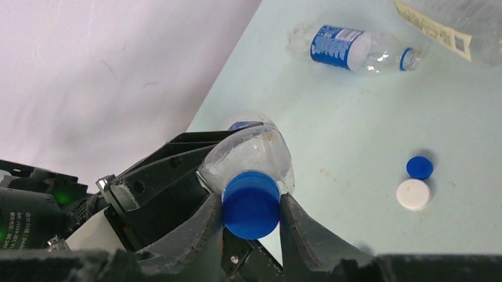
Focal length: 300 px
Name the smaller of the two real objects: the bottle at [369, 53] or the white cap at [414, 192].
the white cap
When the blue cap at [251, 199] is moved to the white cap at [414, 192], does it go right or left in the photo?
right
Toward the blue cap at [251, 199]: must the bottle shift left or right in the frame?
left
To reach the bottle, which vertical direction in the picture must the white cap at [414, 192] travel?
up
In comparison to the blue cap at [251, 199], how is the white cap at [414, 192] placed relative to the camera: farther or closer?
farther
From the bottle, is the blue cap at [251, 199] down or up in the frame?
down
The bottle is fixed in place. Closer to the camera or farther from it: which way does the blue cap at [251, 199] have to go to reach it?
farther
